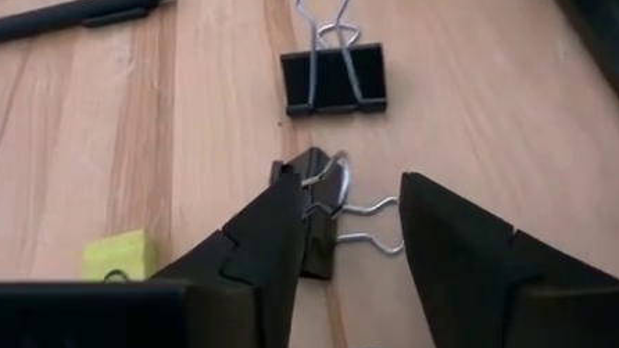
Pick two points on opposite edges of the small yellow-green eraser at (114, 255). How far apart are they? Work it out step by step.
Physical span ~ 2.1 cm
Opposite edges: (85, 257), (156, 253)
Span in pixels = sqrt((156 - 85)**2 + (257 - 253)**2) = 71 px
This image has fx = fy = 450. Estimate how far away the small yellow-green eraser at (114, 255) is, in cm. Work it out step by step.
Distance from the camera = focal length * physical span / span in pixels = 450 * 2.1 / 71 = 13.3 cm
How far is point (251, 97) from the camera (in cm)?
15.8
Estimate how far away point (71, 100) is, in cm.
17.5
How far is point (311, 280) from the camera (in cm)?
12.1
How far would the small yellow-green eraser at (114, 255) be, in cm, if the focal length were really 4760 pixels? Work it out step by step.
Distance from the camera = focal length * physical span / span in pixels = 4760 * 2.1 / 71 = 140.8 cm
